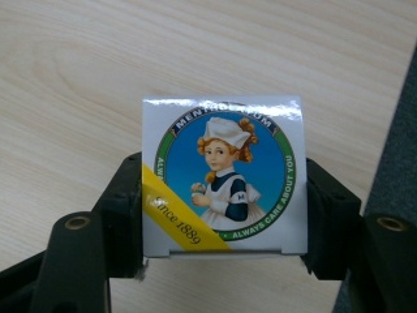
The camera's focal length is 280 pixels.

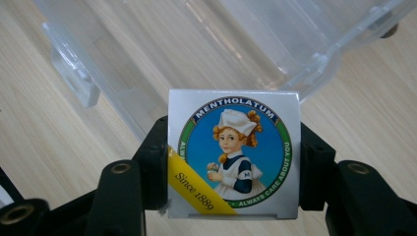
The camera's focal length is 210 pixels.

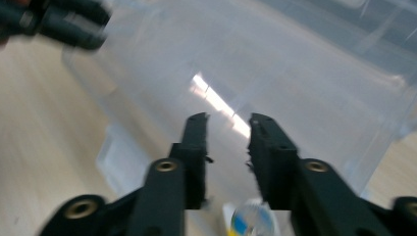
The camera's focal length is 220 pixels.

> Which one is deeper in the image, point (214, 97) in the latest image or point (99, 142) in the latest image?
point (214, 97) in the latest image
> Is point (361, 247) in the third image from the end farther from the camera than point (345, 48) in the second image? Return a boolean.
false
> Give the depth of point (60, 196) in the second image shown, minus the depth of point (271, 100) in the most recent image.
-8.8 centimeters
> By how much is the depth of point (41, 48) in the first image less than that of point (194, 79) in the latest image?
18.7 centimeters
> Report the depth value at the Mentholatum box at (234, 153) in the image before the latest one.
7.7 centimeters
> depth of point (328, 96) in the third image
36.2 centimeters
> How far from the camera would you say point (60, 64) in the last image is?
36.1 centimeters
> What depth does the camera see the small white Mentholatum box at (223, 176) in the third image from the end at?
8.1 centimeters
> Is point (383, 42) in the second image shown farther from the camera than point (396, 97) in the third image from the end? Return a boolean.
true
